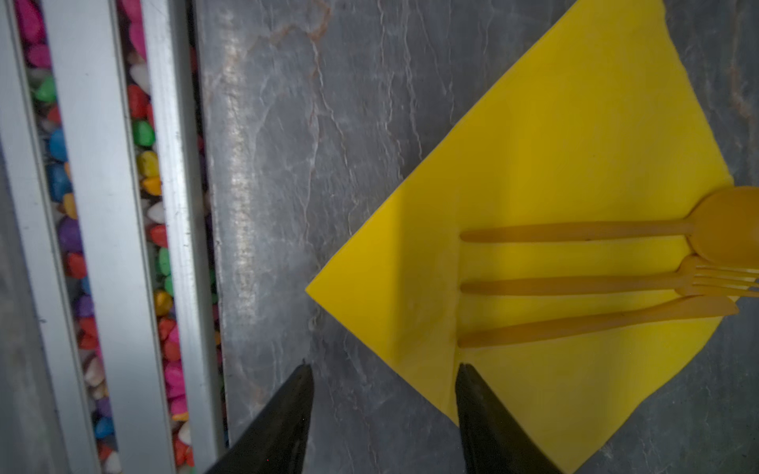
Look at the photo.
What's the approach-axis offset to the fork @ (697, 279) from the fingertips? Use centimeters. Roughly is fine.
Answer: 6 cm
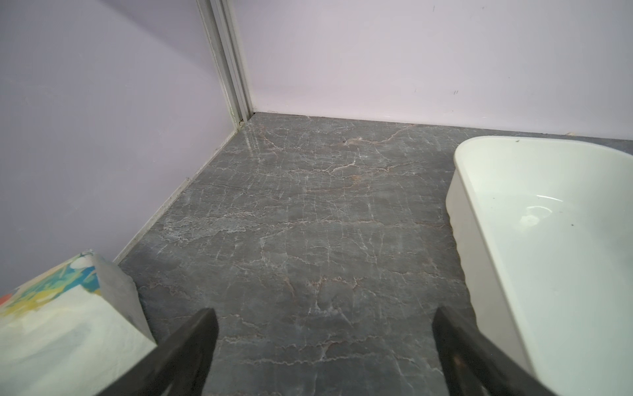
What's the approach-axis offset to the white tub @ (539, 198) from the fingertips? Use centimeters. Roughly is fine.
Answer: 15 cm
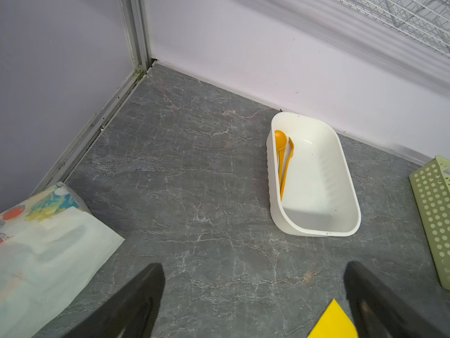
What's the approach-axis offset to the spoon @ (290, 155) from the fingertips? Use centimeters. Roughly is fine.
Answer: 33 cm
